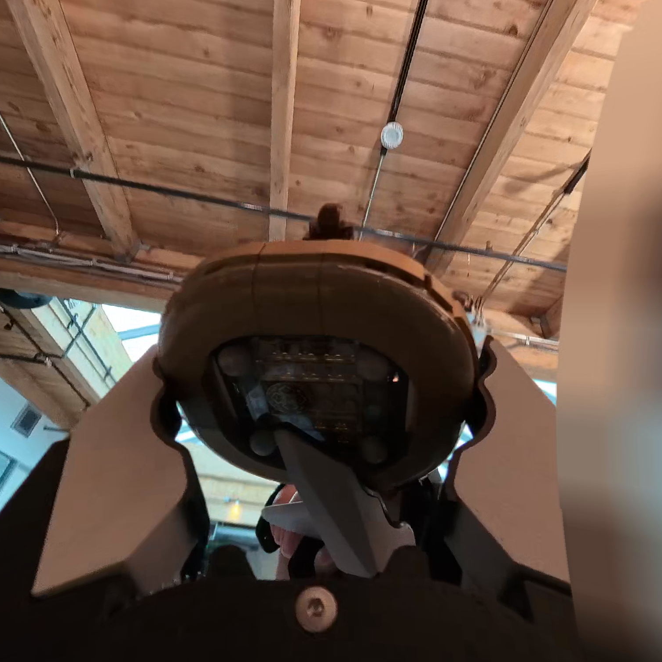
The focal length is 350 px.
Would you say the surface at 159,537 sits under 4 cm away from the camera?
No
